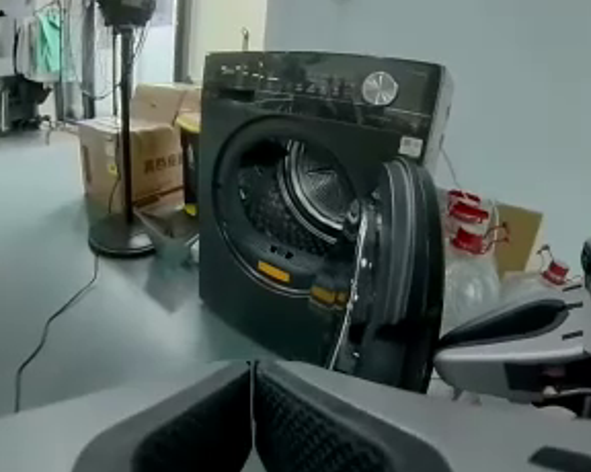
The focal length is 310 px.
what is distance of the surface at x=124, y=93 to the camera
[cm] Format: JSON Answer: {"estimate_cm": 110.7}
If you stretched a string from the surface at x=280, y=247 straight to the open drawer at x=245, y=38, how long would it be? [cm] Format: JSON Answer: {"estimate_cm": null}
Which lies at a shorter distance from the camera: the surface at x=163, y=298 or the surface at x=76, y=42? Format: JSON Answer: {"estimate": "surface at x=163, y=298"}
